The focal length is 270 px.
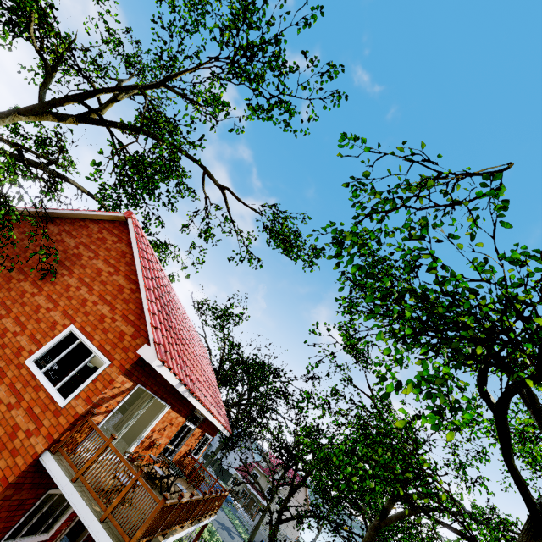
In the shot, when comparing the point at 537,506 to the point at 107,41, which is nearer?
the point at 537,506

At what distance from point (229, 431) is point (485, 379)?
16.0 metres

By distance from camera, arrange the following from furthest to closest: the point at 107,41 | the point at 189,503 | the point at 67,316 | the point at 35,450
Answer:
the point at 107,41
the point at 67,316
the point at 189,503
the point at 35,450

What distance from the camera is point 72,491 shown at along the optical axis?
5.84 meters

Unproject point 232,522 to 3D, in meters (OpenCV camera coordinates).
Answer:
(-4.99, 32.49, 35.06)

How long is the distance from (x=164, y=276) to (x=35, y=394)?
6.94 m

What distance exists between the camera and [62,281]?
925 cm

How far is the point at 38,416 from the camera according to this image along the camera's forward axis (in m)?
6.68

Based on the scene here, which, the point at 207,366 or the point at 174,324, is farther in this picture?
the point at 207,366

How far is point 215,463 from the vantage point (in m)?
55.1

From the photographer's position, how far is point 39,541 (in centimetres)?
763

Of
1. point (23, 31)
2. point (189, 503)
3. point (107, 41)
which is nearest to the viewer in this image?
point (189, 503)

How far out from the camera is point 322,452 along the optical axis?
7.00m

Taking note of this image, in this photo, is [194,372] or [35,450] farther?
[194,372]

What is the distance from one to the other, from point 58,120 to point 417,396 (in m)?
16.1

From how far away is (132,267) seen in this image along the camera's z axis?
9.57m

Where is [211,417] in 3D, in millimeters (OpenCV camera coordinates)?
(-2897, 7129, 13148)

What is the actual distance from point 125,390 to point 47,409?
1.74 metres

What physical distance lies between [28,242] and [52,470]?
7.52 metres

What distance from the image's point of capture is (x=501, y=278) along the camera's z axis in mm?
4141

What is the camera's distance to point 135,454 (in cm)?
993

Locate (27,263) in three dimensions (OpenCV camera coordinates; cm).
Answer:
(-879, -26, 979)

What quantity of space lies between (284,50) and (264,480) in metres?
57.2
